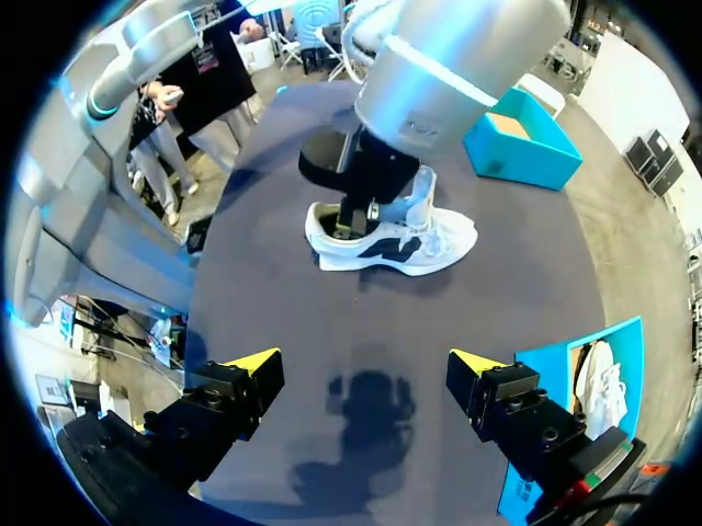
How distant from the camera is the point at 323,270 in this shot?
407 mm

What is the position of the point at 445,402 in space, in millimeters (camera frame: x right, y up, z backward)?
(130, -217, -316)

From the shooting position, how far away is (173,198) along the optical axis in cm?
138.2

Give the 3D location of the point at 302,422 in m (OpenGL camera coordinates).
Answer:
(-0.106, -0.253, -0.310)

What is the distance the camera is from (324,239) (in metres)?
0.331

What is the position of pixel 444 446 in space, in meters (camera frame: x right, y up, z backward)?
(0.131, -0.295, -0.285)

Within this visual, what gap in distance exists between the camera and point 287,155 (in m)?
0.530

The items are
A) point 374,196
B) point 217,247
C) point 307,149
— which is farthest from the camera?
point 217,247

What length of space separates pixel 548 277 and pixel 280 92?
1.112 m

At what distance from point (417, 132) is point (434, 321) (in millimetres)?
302

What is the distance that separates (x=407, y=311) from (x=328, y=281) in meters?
0.145

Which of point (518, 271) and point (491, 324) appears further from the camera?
point (518, 271)

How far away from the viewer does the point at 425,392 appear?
1.063 ft

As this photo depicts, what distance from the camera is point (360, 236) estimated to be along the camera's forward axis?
0.252m

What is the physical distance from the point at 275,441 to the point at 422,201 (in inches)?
17.52

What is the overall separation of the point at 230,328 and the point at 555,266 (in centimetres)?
69.0

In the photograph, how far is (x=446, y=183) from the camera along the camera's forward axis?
0.473 m

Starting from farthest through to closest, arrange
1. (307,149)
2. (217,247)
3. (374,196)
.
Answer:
(217,247) → (374,196) → (307,149)

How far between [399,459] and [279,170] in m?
0.662

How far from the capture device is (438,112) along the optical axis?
124mm

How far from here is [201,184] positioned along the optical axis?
1578 millimetres

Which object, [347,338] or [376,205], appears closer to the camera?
[376,205]

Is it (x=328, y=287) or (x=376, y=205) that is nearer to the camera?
(x=376, y=205)
